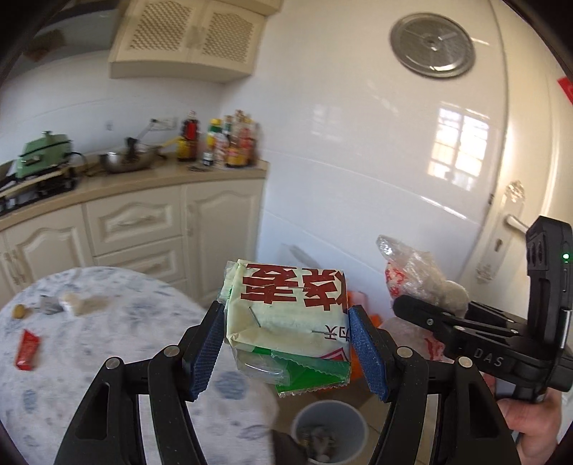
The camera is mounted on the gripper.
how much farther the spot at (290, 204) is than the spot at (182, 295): 25.7 inches
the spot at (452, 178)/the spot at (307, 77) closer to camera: the spot at (452, 178)
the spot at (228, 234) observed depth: 41.2 inches
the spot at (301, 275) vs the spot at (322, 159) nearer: the spot at (301, 275)
